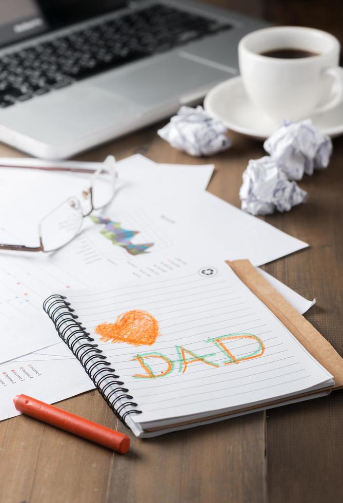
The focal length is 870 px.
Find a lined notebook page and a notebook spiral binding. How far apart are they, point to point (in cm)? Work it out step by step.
Lined notebook page: pixel (195, 344), depth: about 53.2 cm
Notebook spiral binding: pixel (89, 355), depth: about 52.6 cm
Gap across the image: about 6.5 cm
Depth gap = 53.2 - 52.6 = 0.6 cm
Total distance = sqrt(gap across the image^2 + depth gap^2) = sqrt(6.5^2 + 0.6^2) = 6.5 cm
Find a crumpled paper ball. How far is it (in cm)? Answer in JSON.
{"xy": [195, 132], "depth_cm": 74.6}
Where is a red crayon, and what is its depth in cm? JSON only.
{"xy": [73, 423], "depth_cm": 48.9}
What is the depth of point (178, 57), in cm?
88.2
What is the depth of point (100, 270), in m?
0.611
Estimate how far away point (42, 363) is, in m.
0.535
